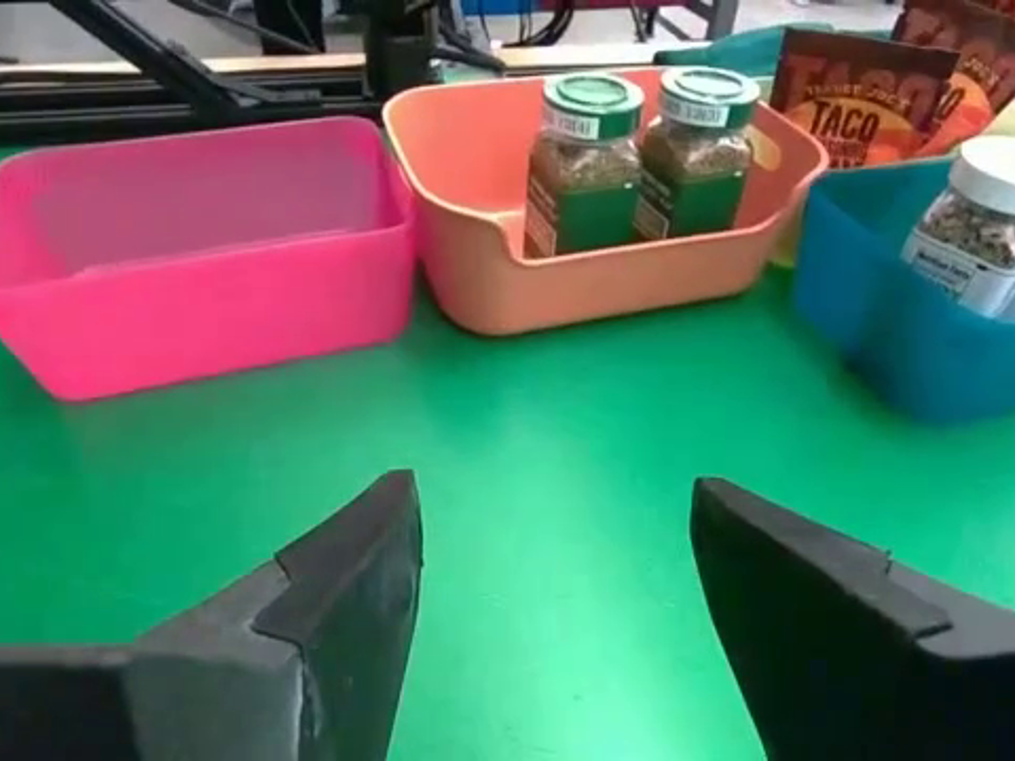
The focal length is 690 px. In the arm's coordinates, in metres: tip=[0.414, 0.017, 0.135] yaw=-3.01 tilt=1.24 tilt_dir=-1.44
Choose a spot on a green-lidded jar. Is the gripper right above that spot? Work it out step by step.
Green-lidded jar: at (584, 155)
Spot straight below the gripper: below the image
Offset right in the image ≈ 0.027 m
Offset up in the image ≈ 0.222 m
Image right, in the arm's axes = (cos(yaw), sin(yaw)) = (cos(-3.01), sin(-3.01)) = (-0.991, -0.131)
Image up, in the arm's axes = (-sin(yaw), cos(yaw)) = (0.131, -0.991)
Move = offset right × image right + offset up × image up = 0.027 × (-0.991, -0.131) + 0.222 × (0.131, -0.991) = (0.002, -0.224) m
New position = tip + move = (0.414, 0.017) + (0.002, -0.224) = (0.416, -0.207) m
Length of the move = √(0.002² + (-0.224)²) = 0.224 m
Lined up (within 0.02 m)? 0.224 ≥ 0.02, so no
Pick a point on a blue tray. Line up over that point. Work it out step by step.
Blue tray: at (956, 366)
Spot straight below the gripper: below the image
Offset right in the image ≈ 0.180 m
Offset up in the image ≈ 0.150 m
Image right, in the arm's axes = (cos(yaw), sin(yaw)) = (cos(-3.01), sin(-3.01)) = (-0.991, -0.131)
Image up, in the arm's axes = (-sin(yaw), cos(yaw)) = (0.131, -0.991)
Move = offset right × image right + offset up × image up = 0.180 × (-0.991, -0.131) + 0.150 × (0.131, -0.991) = (-0.159, -0.172) m
New position = tip + move = (0.414, 0.017) + (-0.159, -0.172) = (0.255, -0.155) m
Length of the move = √((-0.159)² + (-0.172)²) = 0.234 m
Lined up before moving (within 0.02 m)? 0.234 ≥ 0.02, so no
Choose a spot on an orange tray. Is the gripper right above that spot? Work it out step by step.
Orange tray: at (462, 127)
Spot straight below the gripper: below the image
Offset right in the image ≈ -0.031 m
Offset up in the image ≈ 0.322 m
Image right, in the arm's axes = (cos(yaw), sin(yaw)) = (cos(-3.01), sin(-3.01)) = (-0.991, -0.131)
Image up, in the arm's axes = (-sin(yaw), cos(yaw)) = (0.131, -0.991)
Move = offset right × image right + offset up × image up = -0.031 × (-0.991, -0.131) + 0.322 × (0.131, -0.991) = (0.073, -0.315) m
New position = tip + move = (0.414, 0.017) + (0.073, -0.315) = (0.487, -0.298) m
Length of the move = √(0.073² + (-0.315)²) = 0.323 m
Lined up (within 0.02 m)? 0.323 ≥ 0.02, so no
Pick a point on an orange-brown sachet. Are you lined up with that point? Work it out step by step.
Orange-brown sachet: at (861, 85)
Spot straight below the gripper: below the image
Offset right in the image ≈ 0.171 m
Offset up in the image ≈ 0.285 m
Image right, in the arm's axes = (cos(yaw), sin(yaw)) = (cos(-3.01), sin(-3.01)) = (-0.991, -0.131)
Image up, in the arm's axes = (-sin(yaw), cos(yaw)) = (0.131, -0.991)
Move = offset right × image right + offset up × image up = 0.171 × (-0.991, -0.131) + 0.285 × (0.131, -0.991) = (-0.132, -0.305) m
New position = tip + move = (0.414, 0.017) + (-0.132, -0.305) = (0.282, -0.288) m
Length of the move = √((-0.132)² + (-0.305)²) = 0.332 m
Lined up (within 0.02 m)? 0.332 ≥ 0.02, so no
